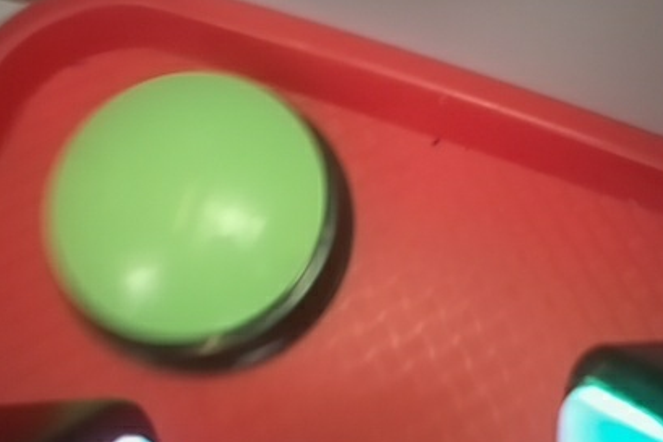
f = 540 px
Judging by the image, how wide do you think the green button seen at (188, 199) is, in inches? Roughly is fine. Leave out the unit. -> 3
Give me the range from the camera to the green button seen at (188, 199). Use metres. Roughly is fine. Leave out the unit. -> 0.13
